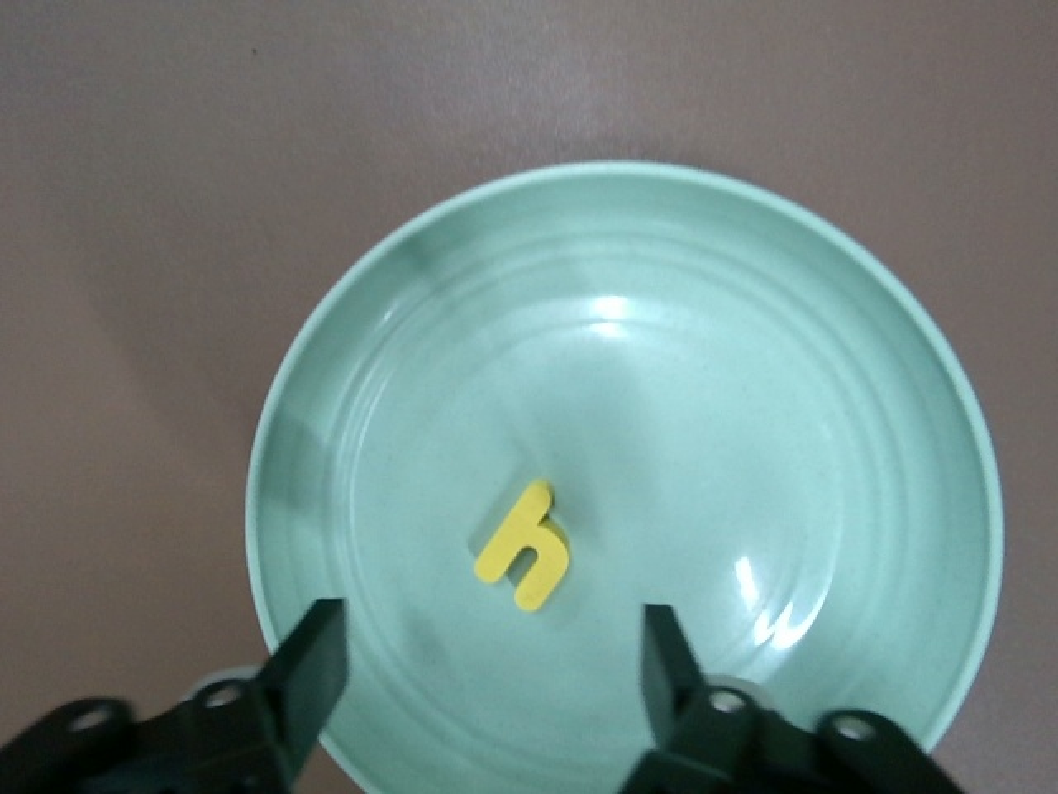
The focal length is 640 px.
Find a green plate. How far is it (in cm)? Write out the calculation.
Pixel: (696, 414)
Endpoints: (247, 524), (986, 426)
Size in the image = √((986 - 247)² + (524 - 426)²) = 745 px
Actual size ≈ 19.5 cm
Distance from the camera = focal length · actual size / size in the image = 640 · 19.5 / 745 = 16.8 cm
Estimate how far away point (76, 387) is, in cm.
20.9
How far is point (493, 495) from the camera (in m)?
0.194
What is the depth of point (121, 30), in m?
0.195
